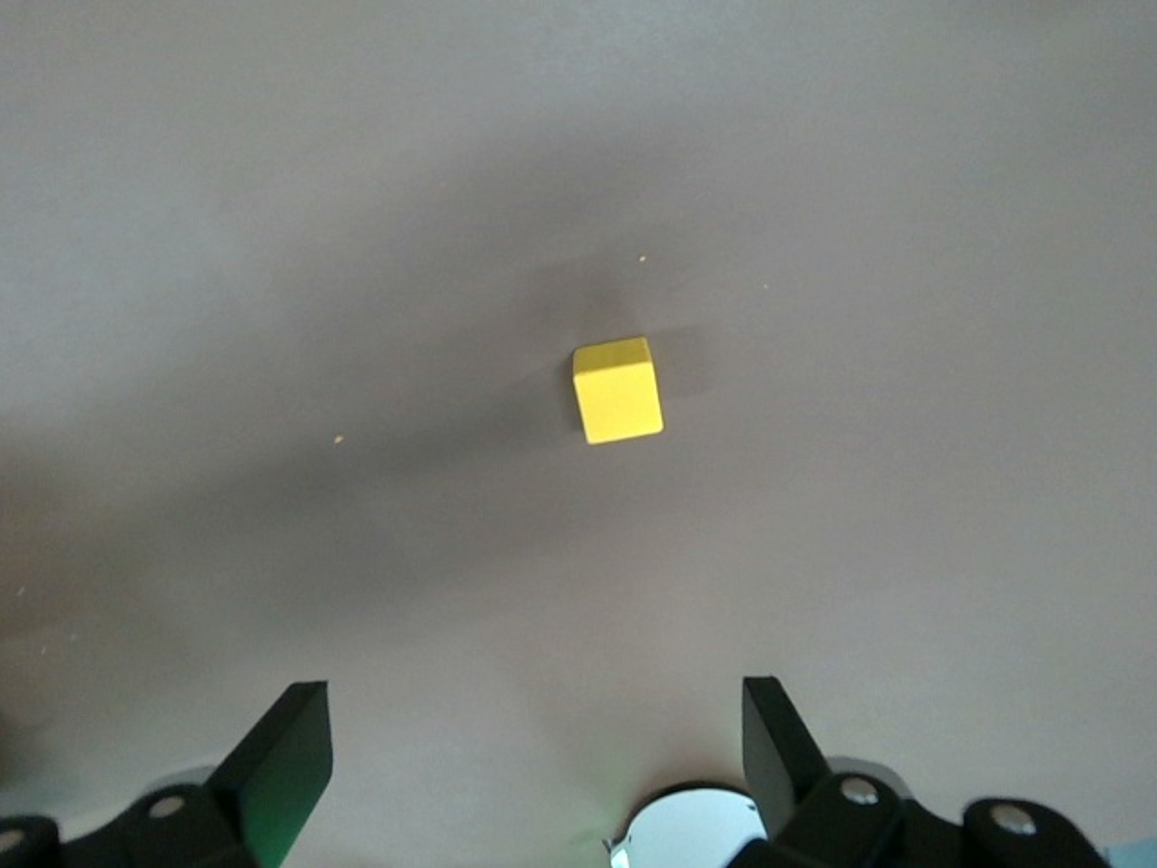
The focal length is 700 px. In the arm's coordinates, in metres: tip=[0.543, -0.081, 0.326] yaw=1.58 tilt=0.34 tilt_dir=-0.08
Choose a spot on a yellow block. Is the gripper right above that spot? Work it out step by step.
Yellow block: at (617, 387)
Where the gripper would land: (574, 307)
Error right in the picture ≈ 0.027 m
Error up in the picture ≈ -0.036 m
Picture right, in the arm's axes = (cos(yaw), sin(yaw)) = (cos(1.58), sin(1.58)) = (-0.009, 1.000)
Picture up, in the arm's axes = (-sin(yaw), cos(yaw)) = (-1.000, -0.009)
Move = error right × picture right + error up × picture up = 0.027 × (-0.009, 1.000) + (-0.036) × (-1.000, -0.009) = (0.036, 0.027) m
Goal = tip + move = (0.543, -0.081) + (0.036, 0.027) = (0.579, -0.054) m
Distance to move = √(0.036² + 0.027²) = 0.045 m
Lined up (within 0.02 m)? 0.045 ≥ 0.02, so no
